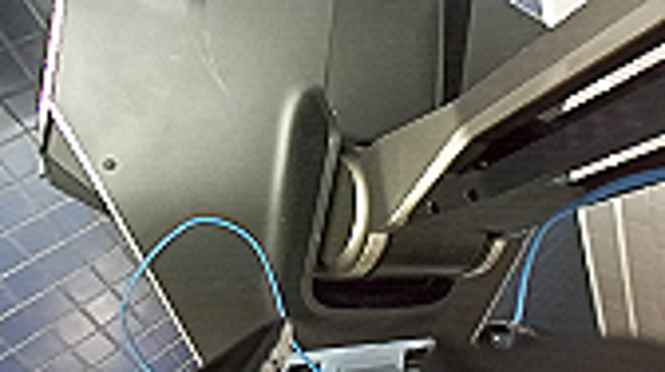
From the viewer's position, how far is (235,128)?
1.053 feet

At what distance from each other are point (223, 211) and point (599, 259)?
1343 millimetres

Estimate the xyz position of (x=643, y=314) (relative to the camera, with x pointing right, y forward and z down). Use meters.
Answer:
(1.058, 1.180, 0.398)

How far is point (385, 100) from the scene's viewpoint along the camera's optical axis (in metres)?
0.428

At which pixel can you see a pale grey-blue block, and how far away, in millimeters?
(362, 350), 397 millimeters

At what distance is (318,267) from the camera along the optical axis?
34.3cm

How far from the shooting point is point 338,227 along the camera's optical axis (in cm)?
31.7

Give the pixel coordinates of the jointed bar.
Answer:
[496, 112]

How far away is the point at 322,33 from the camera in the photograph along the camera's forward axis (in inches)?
13.99

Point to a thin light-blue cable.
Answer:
[203, 223]

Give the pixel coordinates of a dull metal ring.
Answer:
(358, 211)

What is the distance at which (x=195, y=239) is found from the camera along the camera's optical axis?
0.305 metres

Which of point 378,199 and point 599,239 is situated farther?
point 599,239

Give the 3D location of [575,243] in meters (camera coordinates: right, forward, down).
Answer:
(0.836, 1.188, 0.159)

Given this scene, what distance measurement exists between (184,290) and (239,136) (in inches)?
5.65

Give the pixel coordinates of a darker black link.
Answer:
(516, 191)

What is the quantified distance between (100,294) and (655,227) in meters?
1.352

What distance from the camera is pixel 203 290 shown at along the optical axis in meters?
0.312

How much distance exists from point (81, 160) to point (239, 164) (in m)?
0.122

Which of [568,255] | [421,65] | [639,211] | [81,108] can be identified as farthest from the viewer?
[568,255]

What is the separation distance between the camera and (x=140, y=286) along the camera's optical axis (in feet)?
1.954

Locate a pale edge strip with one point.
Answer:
(53, 61)

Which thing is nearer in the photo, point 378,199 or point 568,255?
point 378,199
